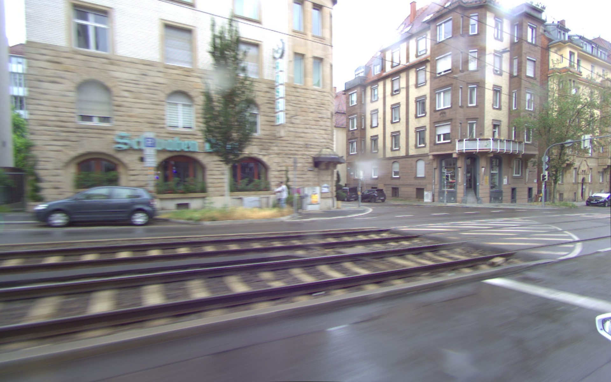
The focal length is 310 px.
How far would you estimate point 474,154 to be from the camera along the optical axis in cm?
3017

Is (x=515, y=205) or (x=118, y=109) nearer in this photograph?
(x=118, y=109)

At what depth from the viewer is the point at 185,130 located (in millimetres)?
16887

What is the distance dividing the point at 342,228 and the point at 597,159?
49690mm

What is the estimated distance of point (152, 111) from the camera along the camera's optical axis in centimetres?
1390

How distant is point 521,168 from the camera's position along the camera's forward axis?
112ft

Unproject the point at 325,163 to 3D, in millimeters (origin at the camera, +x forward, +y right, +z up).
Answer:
(21414, 1170, 1963)

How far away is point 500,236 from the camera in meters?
9.55

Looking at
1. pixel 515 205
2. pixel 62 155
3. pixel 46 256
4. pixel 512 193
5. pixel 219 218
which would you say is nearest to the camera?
pixel 46 256

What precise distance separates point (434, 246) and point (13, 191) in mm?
19507

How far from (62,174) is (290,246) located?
1290cm

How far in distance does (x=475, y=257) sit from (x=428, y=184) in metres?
28.3

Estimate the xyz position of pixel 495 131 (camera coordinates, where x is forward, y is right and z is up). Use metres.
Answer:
(31.64, 18.97, 6.01)

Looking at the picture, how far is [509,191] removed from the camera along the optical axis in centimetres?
3354

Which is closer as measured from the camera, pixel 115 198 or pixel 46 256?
pixel 46 256

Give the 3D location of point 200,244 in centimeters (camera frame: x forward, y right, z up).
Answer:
(840, -287, -130)

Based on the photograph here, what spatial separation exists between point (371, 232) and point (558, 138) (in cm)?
2708

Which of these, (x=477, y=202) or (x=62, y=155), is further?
(x=477, y=202)

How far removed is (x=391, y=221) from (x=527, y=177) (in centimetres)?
2936

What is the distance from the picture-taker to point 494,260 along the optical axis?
22.9 feet

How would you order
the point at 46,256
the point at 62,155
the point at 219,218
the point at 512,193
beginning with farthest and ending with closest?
the point at 512,193 > the point at 62,155 > the point at 219,218 > the point at 46,256

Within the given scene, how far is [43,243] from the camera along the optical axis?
292 inches

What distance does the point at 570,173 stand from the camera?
40306 millimetres
